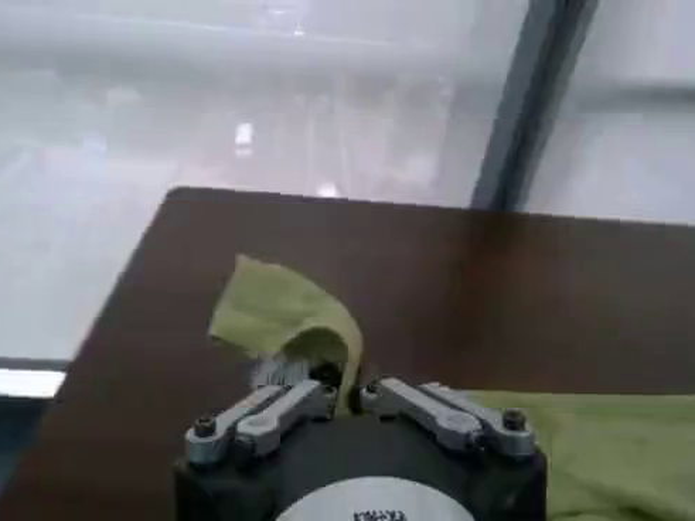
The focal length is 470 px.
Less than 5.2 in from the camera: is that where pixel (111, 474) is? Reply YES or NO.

NO

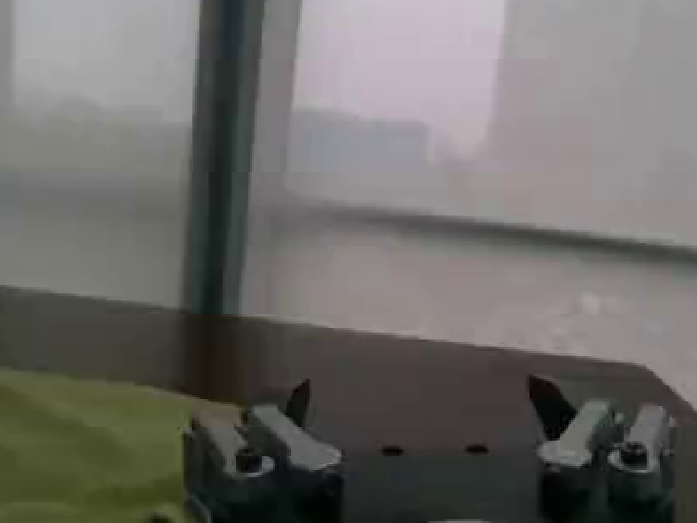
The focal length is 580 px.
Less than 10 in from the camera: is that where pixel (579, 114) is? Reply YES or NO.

NO

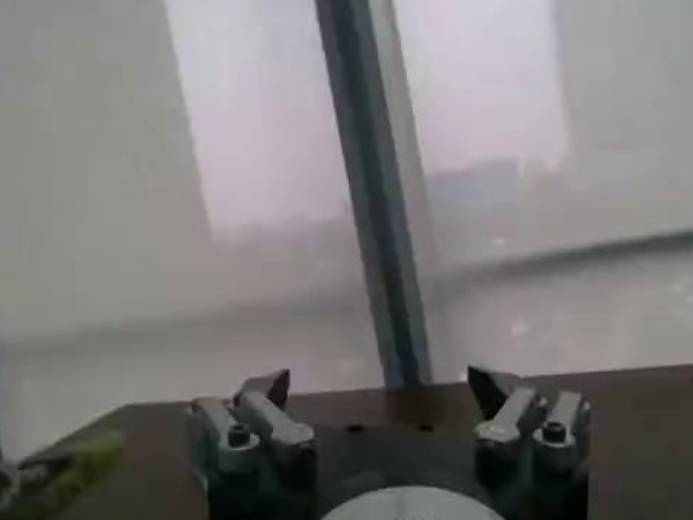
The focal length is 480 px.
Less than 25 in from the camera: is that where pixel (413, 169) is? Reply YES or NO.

NO

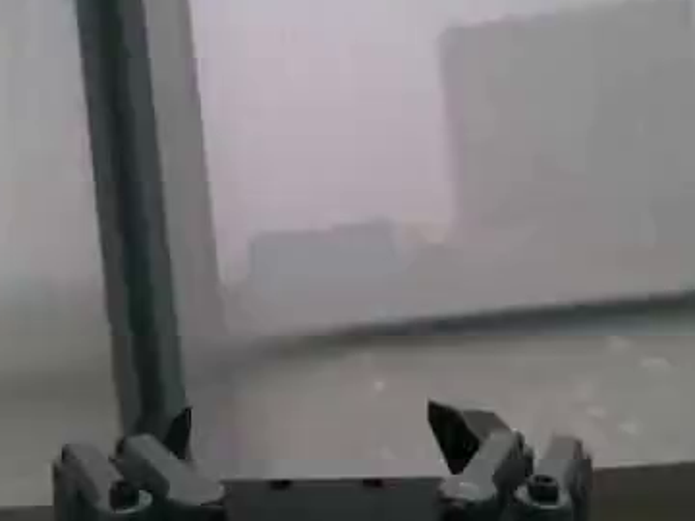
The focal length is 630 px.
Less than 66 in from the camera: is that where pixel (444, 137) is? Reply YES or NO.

YES

